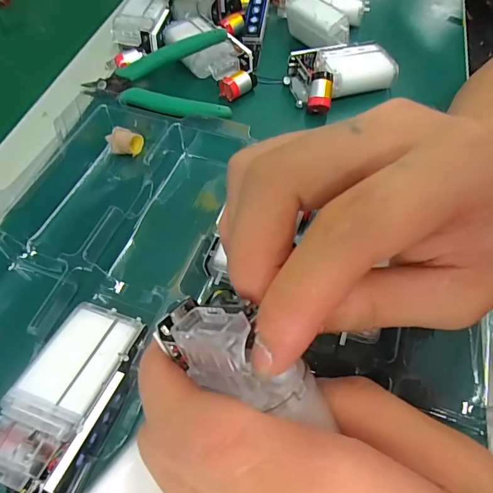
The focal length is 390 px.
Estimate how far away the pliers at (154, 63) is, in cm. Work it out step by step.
Opposite edges: (84, 86), (226, 33)
True size across the view ≈ 12.0 cm
Size in the image = √((226 - 84)² + (86 - 33)²) = 152 px
Distance from the camera = focal length × true size / size in the image = 390 × 12.0 / 152 = 30.8 cm
